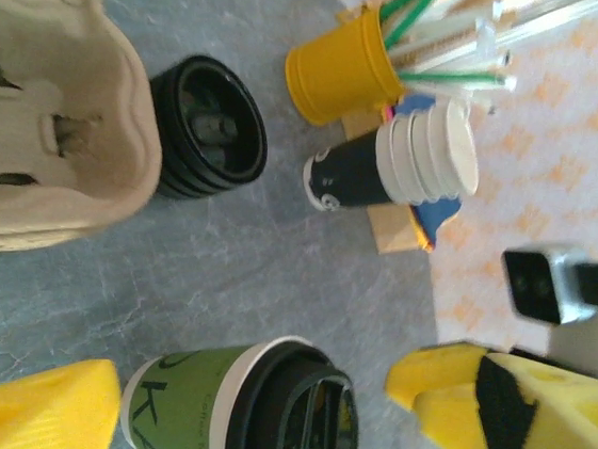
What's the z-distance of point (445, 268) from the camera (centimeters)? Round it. approx. 77 cm
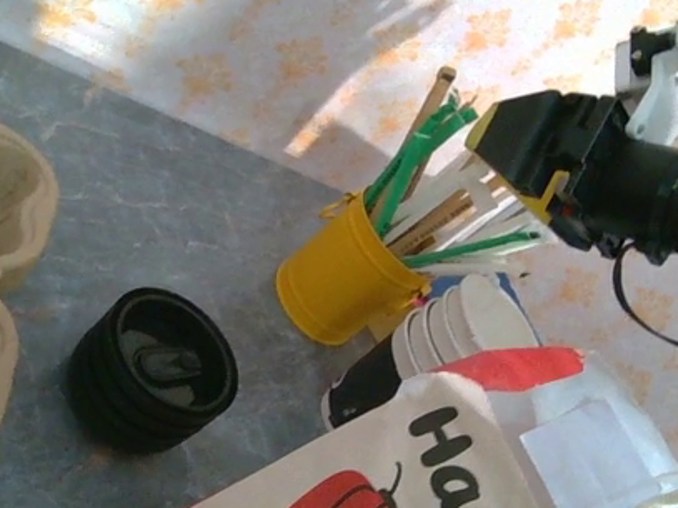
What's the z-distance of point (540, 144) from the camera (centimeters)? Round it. approx. 40 cm
